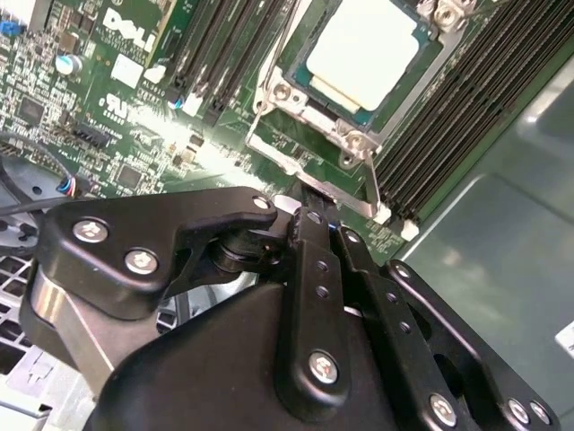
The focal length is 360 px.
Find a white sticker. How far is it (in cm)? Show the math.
Pixel: (126, 71)
Opposite edges: (114, 65), (139, 77)
Size in pixels = sqrt((139 - 114)**2 + (77 - 65)**2) = 28 px
Real size ~ 1.3 cm
Depth = focal length * real size / size in pixels = 360 * 1.3 / 28 = 16.7 cm
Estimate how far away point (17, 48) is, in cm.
17.4
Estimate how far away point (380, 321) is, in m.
0.084
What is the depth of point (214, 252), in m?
0.109
